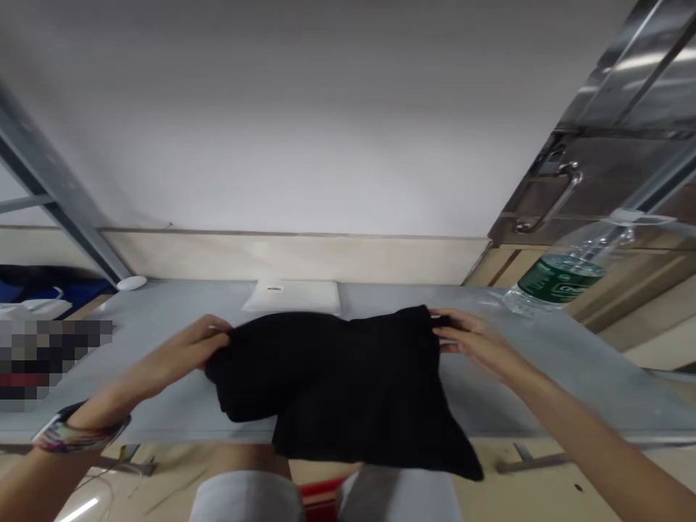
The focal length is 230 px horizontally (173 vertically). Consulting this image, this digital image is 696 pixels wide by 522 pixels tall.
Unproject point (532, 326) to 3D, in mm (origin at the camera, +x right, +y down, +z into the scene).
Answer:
(449, 213, 599)

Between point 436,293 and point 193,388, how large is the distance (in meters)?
0.57

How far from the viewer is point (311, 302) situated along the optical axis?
1.709 ft

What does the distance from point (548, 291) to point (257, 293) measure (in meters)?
0.64

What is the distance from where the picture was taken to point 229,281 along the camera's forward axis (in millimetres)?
593

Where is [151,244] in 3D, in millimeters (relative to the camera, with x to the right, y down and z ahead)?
(-473, -54, 511)

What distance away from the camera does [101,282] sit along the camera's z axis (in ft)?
1.78

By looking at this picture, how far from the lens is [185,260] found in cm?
54.4

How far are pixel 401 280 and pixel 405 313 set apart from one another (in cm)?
26.2

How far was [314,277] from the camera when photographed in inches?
24.27

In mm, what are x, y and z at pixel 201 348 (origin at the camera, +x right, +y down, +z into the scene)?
(-174, 138, 258)

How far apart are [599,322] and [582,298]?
0.26 metres

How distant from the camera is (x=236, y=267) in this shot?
573 millimetres

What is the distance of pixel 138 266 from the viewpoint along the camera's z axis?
53.8 cm

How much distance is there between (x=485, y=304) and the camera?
0.61 meters

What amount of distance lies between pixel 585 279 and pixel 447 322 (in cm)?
33.4

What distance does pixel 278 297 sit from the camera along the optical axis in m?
0.52
